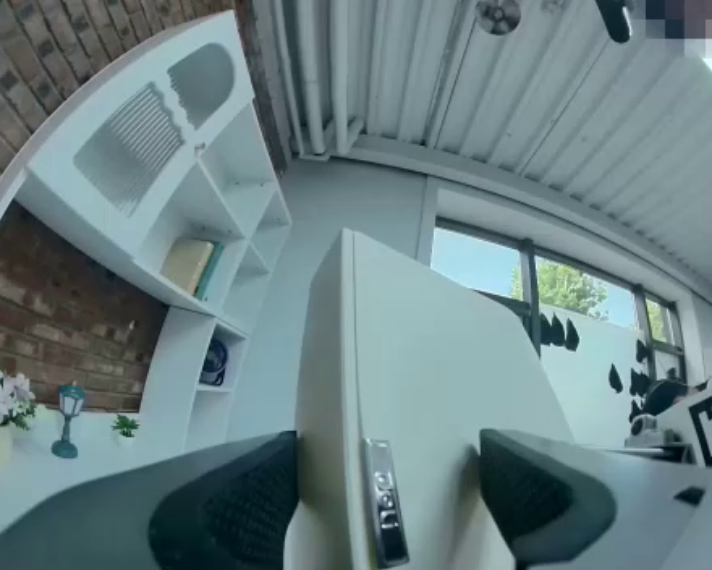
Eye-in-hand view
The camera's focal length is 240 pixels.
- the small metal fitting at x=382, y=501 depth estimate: 5.7 cm
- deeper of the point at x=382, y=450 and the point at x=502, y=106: the point at x=502, y=106
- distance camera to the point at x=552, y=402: 11.3 cm
